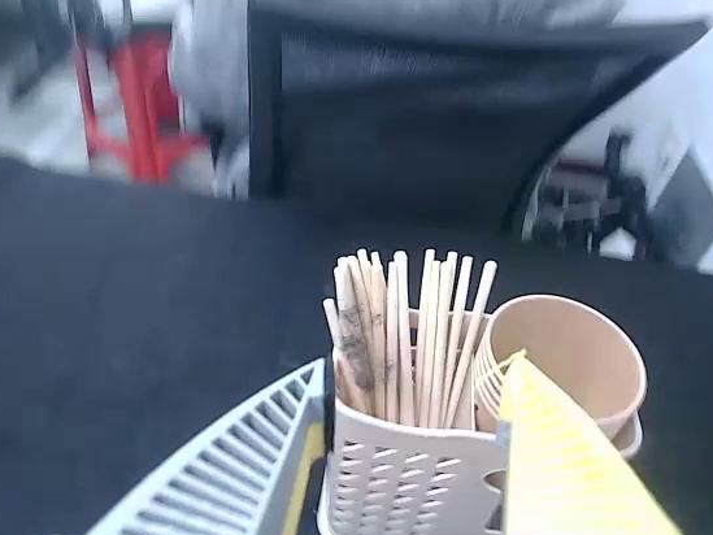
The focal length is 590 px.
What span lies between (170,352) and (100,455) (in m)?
0.092

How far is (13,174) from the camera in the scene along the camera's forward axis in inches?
23.38

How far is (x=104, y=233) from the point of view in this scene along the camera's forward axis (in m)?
0.550

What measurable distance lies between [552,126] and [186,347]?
1.461ft

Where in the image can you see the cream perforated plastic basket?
(408, 495)

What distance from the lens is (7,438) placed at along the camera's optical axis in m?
0.408

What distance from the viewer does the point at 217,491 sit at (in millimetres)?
89

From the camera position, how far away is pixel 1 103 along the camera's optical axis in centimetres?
188.1

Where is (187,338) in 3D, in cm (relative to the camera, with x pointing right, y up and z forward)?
(-13.7, -5.7, 47.8)

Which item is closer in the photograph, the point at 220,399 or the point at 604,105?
the point at 220,399

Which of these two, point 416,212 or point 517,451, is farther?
point 416,212

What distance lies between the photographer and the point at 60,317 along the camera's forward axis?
1.579ft

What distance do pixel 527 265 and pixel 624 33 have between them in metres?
0.234

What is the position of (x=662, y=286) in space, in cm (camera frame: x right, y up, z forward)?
(30.0, -1.8, 57.8)

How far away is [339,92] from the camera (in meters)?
0.604

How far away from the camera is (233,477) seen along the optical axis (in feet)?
0.303

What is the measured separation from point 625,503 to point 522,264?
19.98 inches

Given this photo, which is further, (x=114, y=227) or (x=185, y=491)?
(x=114, y=227)
